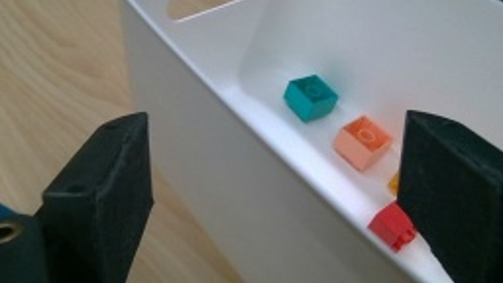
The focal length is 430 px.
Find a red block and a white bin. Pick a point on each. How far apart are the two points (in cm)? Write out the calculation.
Red block: pixel (391, 225), depth ≈ 26.9 cm
White bin: pixel (356, 16), depth ≈ 32.1 cm
Difference across the image ≈ 14.3 cm
Depth difference = 32.1 - 26.9 = 5.2 cm
Straight-line distance = √(difference across the image² + depth difference²) = √(14.3² + 5.2²) = 15.2 cm
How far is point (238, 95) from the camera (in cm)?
37.1
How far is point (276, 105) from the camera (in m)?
0.368
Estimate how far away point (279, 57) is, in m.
0.382
